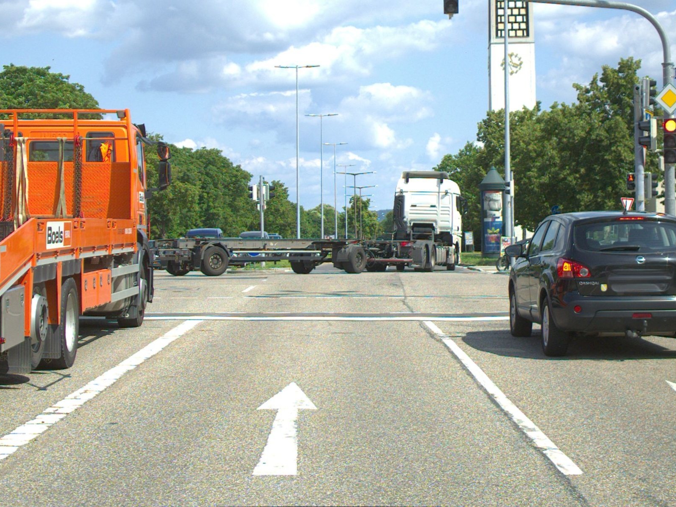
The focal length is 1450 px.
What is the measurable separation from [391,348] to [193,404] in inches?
216

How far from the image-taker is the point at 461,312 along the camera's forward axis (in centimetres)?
2354

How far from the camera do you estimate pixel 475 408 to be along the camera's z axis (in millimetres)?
11643

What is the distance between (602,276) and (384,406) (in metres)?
4.30

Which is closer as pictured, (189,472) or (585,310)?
(189,472)

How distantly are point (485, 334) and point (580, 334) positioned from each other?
350 cm

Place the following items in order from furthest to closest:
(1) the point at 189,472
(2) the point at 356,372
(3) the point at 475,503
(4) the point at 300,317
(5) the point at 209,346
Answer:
(4) the point at 300,317 → (5) the point at 209,346 → (2) the point at 356,372 → (1) the point at 189,472 → (3) the point at 475,503

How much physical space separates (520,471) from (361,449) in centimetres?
120

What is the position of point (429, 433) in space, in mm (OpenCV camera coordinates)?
(642, 1261, 10218)

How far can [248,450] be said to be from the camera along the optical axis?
31.0 feet

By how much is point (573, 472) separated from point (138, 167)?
38.7 ft

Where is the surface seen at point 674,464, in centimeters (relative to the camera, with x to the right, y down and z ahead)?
(212, 131, 912)

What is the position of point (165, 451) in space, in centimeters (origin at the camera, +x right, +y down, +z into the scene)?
(-113, 129, 947)

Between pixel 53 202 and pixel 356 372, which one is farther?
pixel 53 202

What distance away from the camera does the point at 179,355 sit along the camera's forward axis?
641 inches

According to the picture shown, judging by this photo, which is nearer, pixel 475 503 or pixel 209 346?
pixel 475 503

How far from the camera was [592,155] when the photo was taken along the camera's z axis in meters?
72.6

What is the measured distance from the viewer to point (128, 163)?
19897mm

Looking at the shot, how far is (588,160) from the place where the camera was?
72459 mm

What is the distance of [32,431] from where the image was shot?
1040 cm

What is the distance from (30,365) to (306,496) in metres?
5.40

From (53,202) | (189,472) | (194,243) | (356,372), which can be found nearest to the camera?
(189,472)

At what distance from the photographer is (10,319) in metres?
11.4
